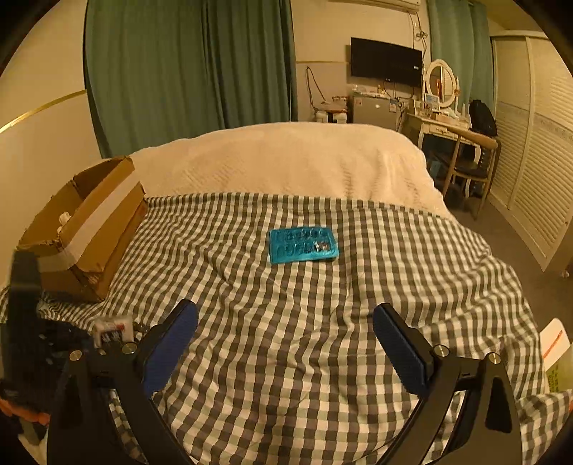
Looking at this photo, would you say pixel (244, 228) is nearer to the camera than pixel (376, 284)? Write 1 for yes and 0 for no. 0
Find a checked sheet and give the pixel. (322, 322)
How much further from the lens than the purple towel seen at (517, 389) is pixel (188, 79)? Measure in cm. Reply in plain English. I can't tell, because I don't see any purple towel.
